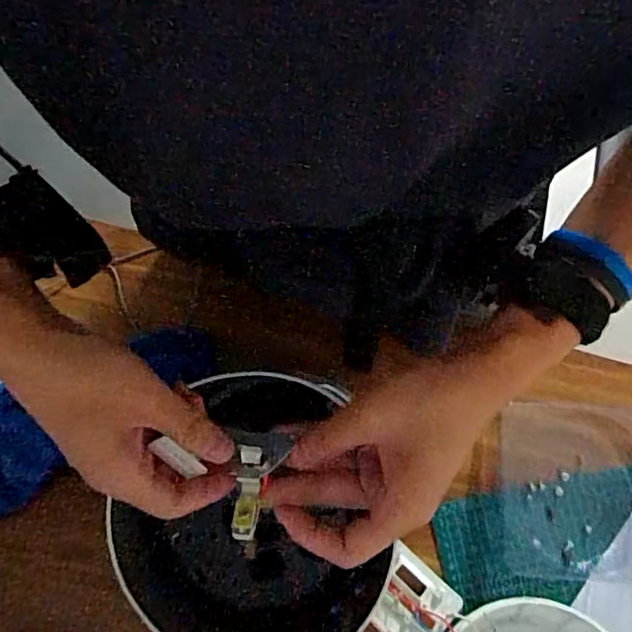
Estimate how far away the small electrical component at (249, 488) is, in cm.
34.3
